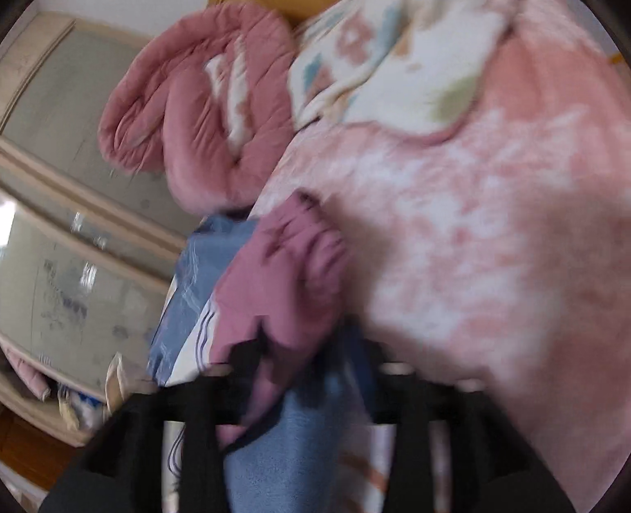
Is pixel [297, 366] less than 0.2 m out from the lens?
yes
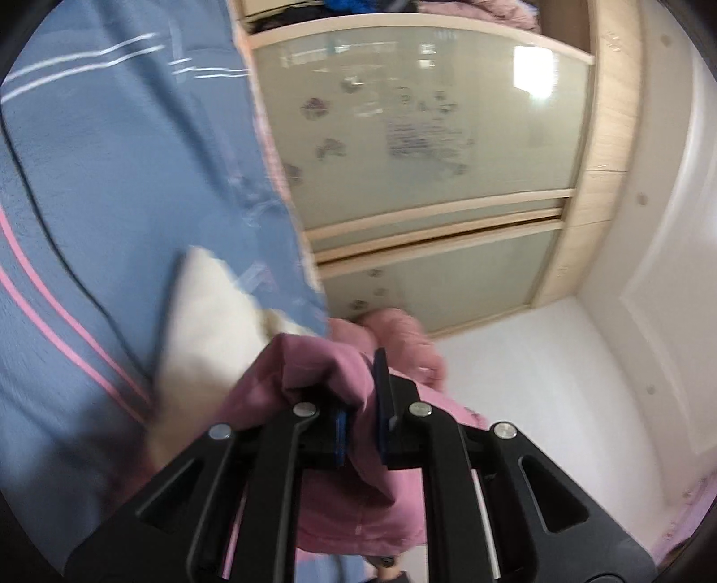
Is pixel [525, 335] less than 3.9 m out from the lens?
yes
